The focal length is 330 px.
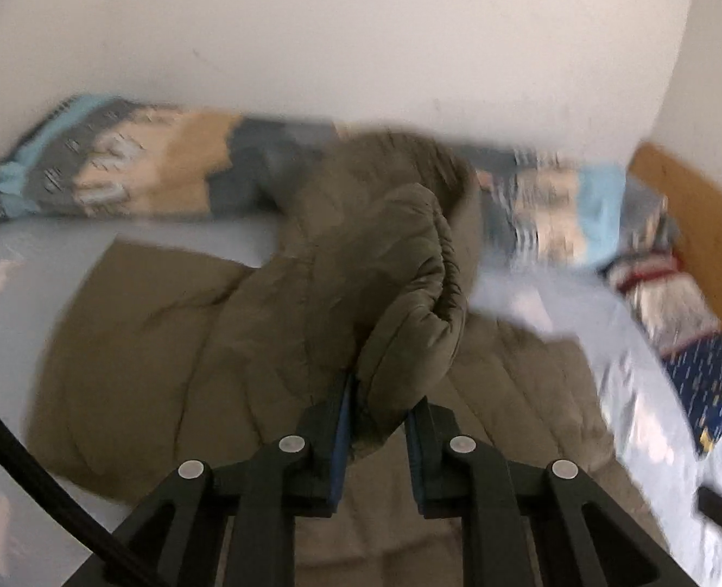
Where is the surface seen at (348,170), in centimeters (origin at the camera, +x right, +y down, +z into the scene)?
(-1.7, -15.5, 40.5)

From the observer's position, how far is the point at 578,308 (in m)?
0.536

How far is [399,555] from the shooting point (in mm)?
185

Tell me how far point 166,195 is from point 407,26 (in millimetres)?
749

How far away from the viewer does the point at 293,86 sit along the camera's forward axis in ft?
2.614

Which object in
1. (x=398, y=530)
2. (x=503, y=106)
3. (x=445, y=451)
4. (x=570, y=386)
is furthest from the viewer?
(x=503, y=106)

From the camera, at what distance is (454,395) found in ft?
0.943

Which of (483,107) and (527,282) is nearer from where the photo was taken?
(527,282)

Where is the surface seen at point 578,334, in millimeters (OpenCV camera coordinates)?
(371, 70, 482)

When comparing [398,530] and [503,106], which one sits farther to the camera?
[503,106]

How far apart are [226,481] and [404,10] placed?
1011 mm

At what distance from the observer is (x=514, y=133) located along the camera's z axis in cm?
90.3

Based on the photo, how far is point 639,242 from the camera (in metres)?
0.602

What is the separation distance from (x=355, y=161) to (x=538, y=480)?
0.408 m

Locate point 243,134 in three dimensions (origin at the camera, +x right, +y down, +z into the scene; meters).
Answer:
(-0.204, -0.270, 0.500)

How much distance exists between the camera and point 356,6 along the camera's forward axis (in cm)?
64.9

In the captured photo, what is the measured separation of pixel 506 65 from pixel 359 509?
1.083m

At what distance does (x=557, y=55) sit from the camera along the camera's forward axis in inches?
27.78

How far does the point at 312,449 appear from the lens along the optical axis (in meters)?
0.074

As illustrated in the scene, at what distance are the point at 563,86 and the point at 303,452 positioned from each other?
119.4cm

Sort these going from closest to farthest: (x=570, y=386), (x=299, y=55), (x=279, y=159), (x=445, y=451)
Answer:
1. (x=445, y=451)
2. (x=570, y=386)
3. (x=279, y=159)
4. (x=299, y=55)

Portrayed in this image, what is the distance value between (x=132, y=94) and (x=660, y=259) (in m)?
1.610

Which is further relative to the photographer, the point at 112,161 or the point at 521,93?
the point at 521,93
